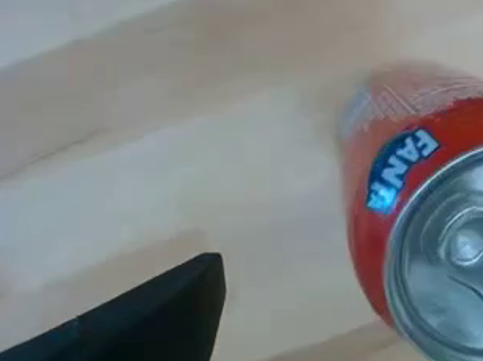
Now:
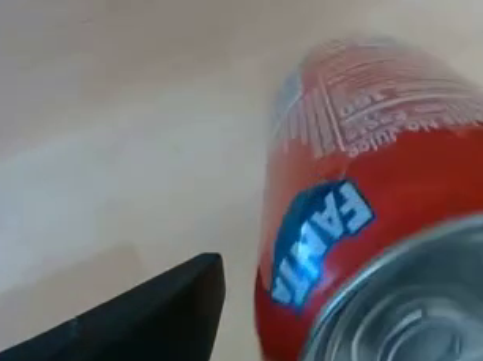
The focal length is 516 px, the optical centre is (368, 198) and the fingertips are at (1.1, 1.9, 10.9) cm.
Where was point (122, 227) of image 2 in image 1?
[201, 214]
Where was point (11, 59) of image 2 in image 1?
[130, 70]
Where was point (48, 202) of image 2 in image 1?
[143, 188]
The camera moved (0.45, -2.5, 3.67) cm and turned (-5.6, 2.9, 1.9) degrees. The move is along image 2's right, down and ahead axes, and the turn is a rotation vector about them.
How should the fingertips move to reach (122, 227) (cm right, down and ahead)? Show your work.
Same point in image 1: (201, 214)
Lens distortion: small
Corrected for the turn = (201, 214) rotated by (5.6, -2.9, -1.9) degrees = (171, 169)
Parallax in y = 169 − 227 = -58 px
Pixels from centre = 169 − 198 = -29 px
Depth = (focal length × move down − pixels from centre × move ahead) ÷ parallax = (516 × (-2.5) − (-29) × 3.67) ÷ (-58) = (-1290 − (-106.43)) ÷ (-58) = -1183.57 ÷ (-58) = 20.4 cm
Right of the camera = (x − centre x) × depth ÷ focal length = (122 − 368) × 20.4 ÷ 516 = -9.7 cm
Down from the camera = (y − centre y) × depth ÷ focal length = (227 − 198) × 20.4 ÷ 516 = 1.1 cm
Offset = (right, down, depth) − fingertips = (-9.7, 1.1, 20.4) − (1.1, 1.9, 10.9) = (-10.8, -0.8, 9.5) cm
Would the fingertips close on that exact spot? no
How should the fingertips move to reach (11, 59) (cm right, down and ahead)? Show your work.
Same point in image 1: (130, 70)
Lens distortion: small
Corrected for the turn = (130, 70) rotated by (5.6, -2.9, -1.9) degrees = (85, 20)
Parallax in x = 85 − 11 = 74 px
Pixels from centre = 85 − 368 = -283 px
Depth = (focal length × move right − pixels from centre × move ahead) ÷ parallax = (516 × 0.45 − (-283) × 3.67) ÷ 74 = (232.2 − (-1038.61)) ÷ 74 = 1270.81 ÷ 74 = 17.2 cm
Right of the camera ≈ -12.1 cm
Down from the camera ≈ -4.7 cm
Offset = (right, down, depth) − fingertips = (-12.1, -4.7, 17.2) − (1.1, 1.9, 10.9) = (-13.2, -6.6, 6.3) cm
Would the fingertips close on that exact spot? no
